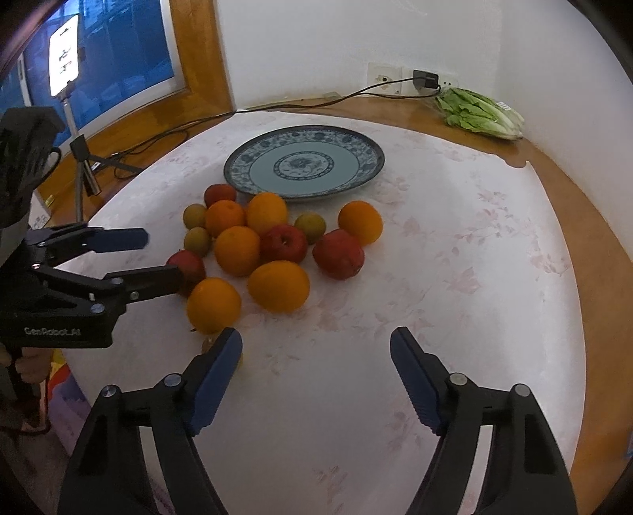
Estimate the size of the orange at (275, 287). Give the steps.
Actual size ≈ 3.8 cm
Opposite edges: (247, 287), (309, 287)
Size in pixels = 309 − 247 = 62 px
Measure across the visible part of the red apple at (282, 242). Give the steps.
Actual size ≈ 3.2 cm
Opposite edges: (260, 242), (307, 244)
Size in pixels = √((307 − 260)² + (244 − 242)²) = 47 px
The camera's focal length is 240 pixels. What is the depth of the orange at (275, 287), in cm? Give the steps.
Distance = focal length × actual size / size in pixels = 240 × 3.8 / 62 = 14.7 cm
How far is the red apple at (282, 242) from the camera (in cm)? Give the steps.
Distance = focal length × actual size / size in pixels = 240 × 3.2 / 47 = 16.3 cm
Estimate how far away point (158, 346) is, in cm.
14.1
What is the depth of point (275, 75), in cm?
43.4
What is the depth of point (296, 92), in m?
0.476
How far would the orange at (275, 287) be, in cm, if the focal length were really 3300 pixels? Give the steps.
Distance = focal length × actual size / size in pixels = 3300 × 3.8 / 62 = 202.3 cm
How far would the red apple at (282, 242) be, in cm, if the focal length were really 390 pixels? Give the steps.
Distance = focal length × actual size / size in pixels = 390 × 3.2 / 47 = 26.6 cm
